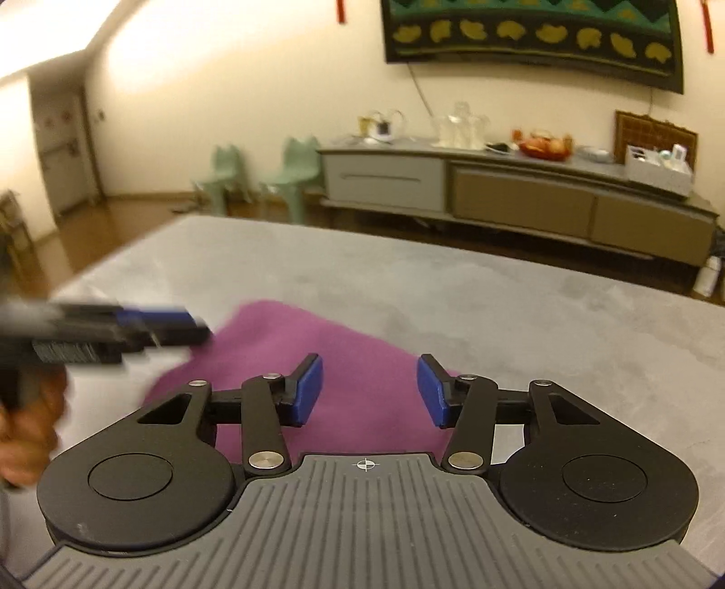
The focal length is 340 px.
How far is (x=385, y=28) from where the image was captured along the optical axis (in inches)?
45.05

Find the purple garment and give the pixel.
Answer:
(363, 363)

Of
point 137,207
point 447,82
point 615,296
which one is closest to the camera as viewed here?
point 615,296

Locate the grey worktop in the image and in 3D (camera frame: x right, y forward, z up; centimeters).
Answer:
(521, 308), at (16.0, 32.7, -1.7)

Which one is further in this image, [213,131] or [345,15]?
[213,131]

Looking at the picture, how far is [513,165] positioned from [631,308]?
857mm

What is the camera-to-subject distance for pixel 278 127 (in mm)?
1785

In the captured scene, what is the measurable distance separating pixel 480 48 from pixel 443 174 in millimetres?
577

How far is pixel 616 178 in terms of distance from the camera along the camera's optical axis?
843mm

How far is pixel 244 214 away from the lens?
6.535ft

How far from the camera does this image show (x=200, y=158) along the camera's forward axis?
2.227 m

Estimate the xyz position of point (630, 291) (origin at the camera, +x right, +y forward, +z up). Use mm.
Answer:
(327, 329, 1)

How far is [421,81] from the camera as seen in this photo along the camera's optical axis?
129.5 centimetres

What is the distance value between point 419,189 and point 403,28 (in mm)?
747

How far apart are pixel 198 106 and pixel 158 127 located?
2.195 feet

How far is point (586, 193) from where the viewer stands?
90.0cm

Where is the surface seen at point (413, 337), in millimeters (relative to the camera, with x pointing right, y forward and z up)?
(41, 306, -41)

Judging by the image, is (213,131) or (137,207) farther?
(137,207)

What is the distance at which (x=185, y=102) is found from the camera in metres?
2.013
